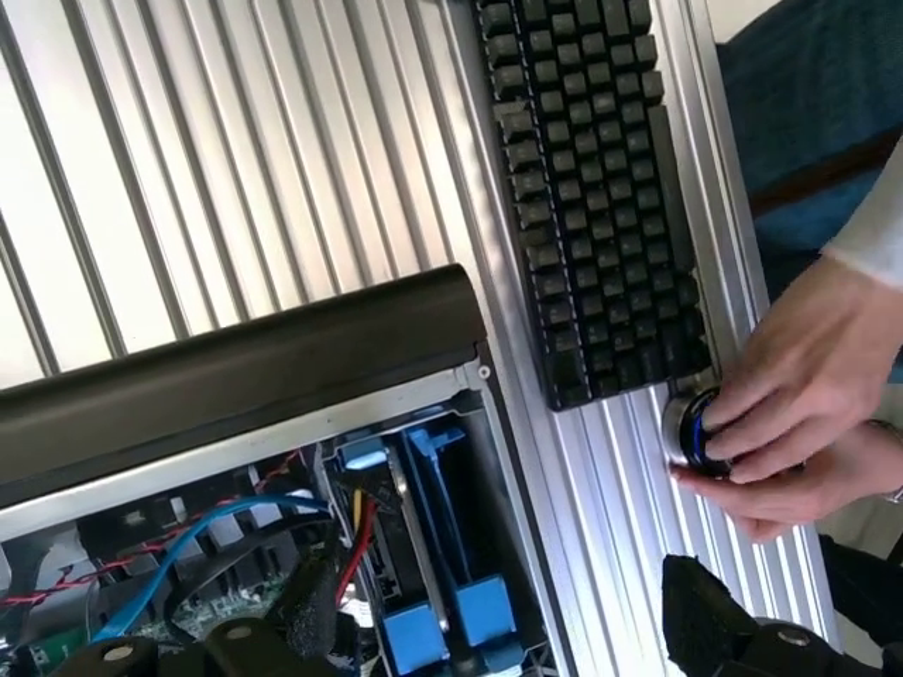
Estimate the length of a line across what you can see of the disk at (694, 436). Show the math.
Real span: about 5.9 cm
Edge pixels: (687, 394), (700, 473)
Apparent span = sqrt((700 - 687)^2 + (473 - 394)^2) = 80 px
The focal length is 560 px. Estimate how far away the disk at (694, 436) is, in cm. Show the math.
Distance = focal length * real span / apparent span = 560 * 5.9 / 80 = 41.3 cm
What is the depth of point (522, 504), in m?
0.223
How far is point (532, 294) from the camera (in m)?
0.377
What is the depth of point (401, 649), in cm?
23.1
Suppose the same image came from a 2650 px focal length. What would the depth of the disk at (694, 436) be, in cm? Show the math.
Distance = focal length * real span / apparent span = 2650 * 5.9 / 80 = 195.4 cm
